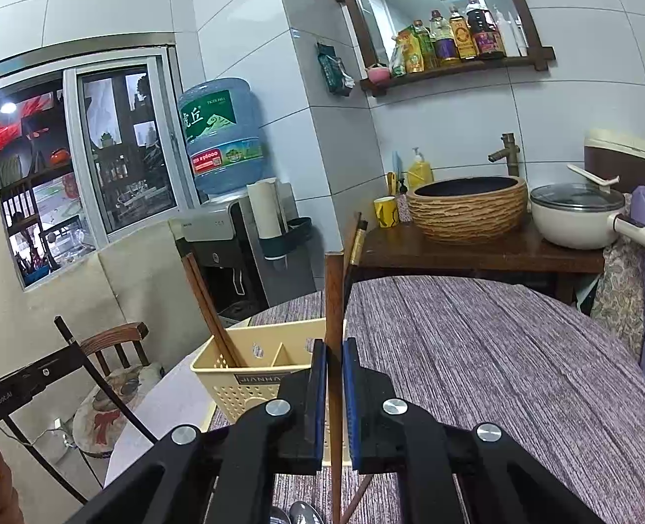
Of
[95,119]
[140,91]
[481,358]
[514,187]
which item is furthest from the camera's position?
[140,91]

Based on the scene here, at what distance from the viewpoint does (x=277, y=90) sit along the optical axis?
90.8cm

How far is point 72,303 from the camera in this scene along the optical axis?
73.2cm

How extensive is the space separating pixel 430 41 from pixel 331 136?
20.69 inches

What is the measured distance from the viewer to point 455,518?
0.128 feet

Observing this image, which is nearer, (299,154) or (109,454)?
(109,454)

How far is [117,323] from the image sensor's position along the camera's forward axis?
856 mm

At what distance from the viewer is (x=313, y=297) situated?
0.695 m

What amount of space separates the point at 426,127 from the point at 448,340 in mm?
920

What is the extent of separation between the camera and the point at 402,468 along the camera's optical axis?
60 millimetres

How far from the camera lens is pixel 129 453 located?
31.9 centimetres

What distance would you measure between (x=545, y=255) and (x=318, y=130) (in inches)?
29.49

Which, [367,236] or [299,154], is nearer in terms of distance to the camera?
[299,154]

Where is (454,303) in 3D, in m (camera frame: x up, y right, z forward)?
(-0.076, 0.243, 0.526)

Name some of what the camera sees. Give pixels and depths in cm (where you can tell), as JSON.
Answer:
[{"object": "brown chopstick", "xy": [333, 296]}, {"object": "round table", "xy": [505, 346], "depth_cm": 37.6}, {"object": "caddy", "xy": [252, 371], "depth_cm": 23.4}]

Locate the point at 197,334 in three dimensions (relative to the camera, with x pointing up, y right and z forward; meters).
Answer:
(-0.283, -0.492, 1.110)

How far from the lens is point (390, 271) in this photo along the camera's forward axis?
35.42 inches

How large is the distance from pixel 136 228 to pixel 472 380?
1110 millimetres
